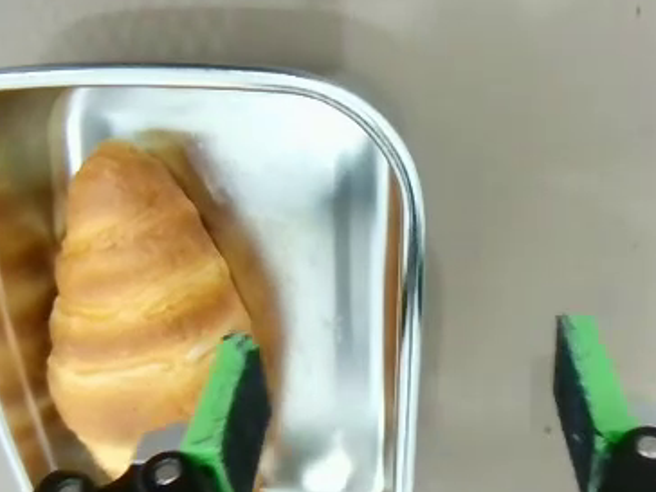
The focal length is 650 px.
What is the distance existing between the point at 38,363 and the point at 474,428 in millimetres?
149

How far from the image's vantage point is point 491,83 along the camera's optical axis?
0.169m

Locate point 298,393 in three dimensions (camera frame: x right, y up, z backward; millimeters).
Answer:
(-11, -51, -225)

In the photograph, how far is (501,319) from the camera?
19.8cm

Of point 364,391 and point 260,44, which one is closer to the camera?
point 260,44

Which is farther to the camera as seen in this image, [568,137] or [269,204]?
[269,204]

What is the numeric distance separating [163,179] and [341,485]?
0.135 m

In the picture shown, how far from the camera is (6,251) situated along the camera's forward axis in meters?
0.181

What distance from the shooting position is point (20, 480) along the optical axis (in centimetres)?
19.5

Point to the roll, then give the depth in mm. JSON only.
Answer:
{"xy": [136, 291], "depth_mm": 175}

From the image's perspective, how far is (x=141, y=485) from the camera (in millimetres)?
99

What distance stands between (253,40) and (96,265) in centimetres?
7.6

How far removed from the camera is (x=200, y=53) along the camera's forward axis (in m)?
0.181

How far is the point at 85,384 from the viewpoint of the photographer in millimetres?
181

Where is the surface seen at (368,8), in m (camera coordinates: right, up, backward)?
(0.010, 0.063, -0.167)

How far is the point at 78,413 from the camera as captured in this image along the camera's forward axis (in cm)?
18.6

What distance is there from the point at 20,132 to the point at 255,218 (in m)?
0.078

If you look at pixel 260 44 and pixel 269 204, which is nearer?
pixel 260 44
